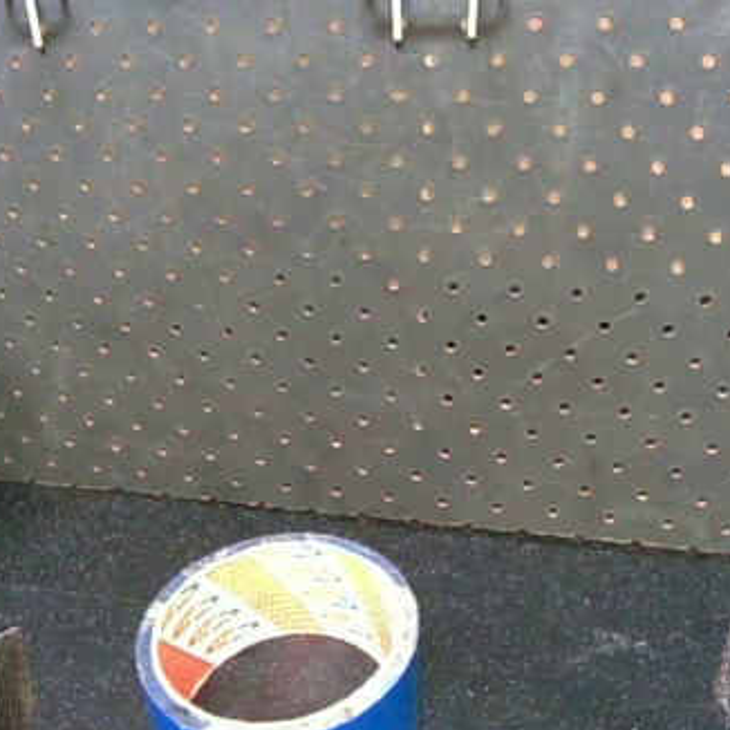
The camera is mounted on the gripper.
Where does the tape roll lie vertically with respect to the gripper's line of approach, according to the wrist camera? Down 14.9 centimeters.
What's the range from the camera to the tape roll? Approx. 28.9 centimeters.
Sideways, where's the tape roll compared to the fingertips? Left 4.1 centimeters.
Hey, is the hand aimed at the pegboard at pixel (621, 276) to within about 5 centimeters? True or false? False.
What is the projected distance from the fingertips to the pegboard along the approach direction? Approx. 21.5 centimeters.
